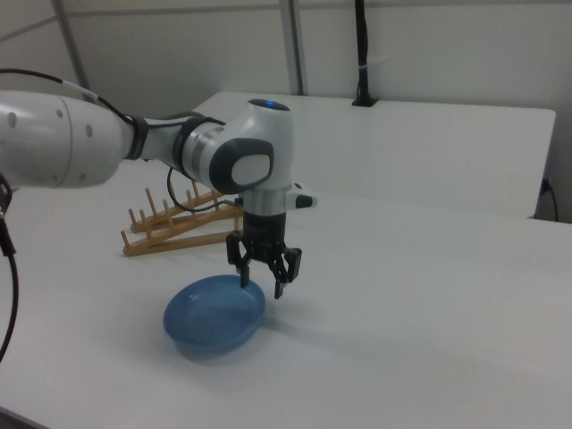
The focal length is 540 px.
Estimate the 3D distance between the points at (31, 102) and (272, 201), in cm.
40.1
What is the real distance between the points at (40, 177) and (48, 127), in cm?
5.8
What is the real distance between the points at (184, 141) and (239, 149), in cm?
9.7
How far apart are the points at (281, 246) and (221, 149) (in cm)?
23.9
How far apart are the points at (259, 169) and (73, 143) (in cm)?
28.8
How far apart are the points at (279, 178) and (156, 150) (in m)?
0.196
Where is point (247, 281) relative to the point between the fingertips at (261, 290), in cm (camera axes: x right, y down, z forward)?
-2.8, -1.6, 1.4
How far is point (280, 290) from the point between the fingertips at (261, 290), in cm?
4.7
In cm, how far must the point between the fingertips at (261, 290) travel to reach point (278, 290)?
4.7
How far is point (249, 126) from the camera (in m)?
0.811
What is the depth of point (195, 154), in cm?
80.2
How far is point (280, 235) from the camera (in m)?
0.930
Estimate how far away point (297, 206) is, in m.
0.913
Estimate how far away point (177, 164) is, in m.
0.848
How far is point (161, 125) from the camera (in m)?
0.829
